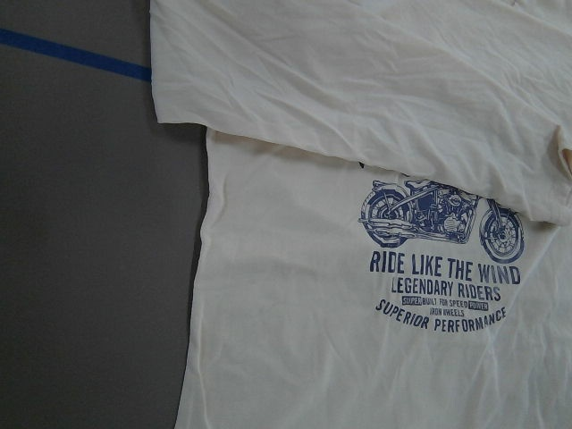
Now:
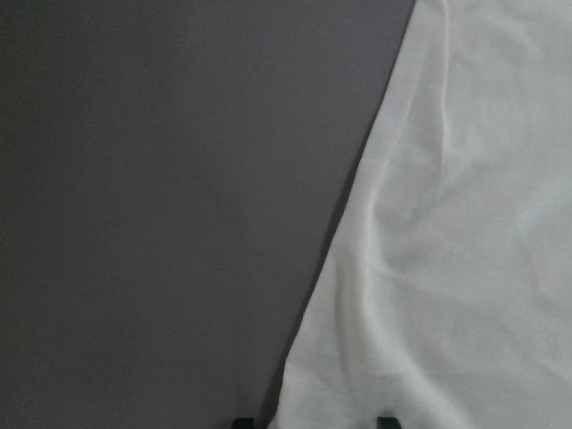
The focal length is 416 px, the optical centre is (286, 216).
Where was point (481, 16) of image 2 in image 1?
[219, 367]
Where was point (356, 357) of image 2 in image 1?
out of view
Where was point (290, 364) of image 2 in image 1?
out of view
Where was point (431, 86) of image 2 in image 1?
[200, 406]
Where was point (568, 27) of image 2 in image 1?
[262, 361]
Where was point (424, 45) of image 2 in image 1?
[194, 388]
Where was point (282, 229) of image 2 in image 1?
out of view
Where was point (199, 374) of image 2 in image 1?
out of view
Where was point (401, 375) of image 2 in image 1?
out of view
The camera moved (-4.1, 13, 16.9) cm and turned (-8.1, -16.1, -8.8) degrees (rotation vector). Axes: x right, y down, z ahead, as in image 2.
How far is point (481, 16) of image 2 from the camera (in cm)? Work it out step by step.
In image 1: (219, 367)
Lens distortion: small
Without the rotation = (219, 367) rotated by (8.1, 16.1, 8.8) degrees = (320, 299)
Parallax in y = 299 − 16 = 283 px
Pixels from centre = 299 − 216 = 83 px
Depth = (focal length × move down − pixels from centre × move ahead) / parallax = (416 × 13 − 83 × 16.9) / 283 = (5408 − 1402.7) / 283 = 4005.3 / 283 = 14.2 cm
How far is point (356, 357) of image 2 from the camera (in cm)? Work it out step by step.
In image 1: out of view, so can't triangulate
Depth ≈ 14.7 cm
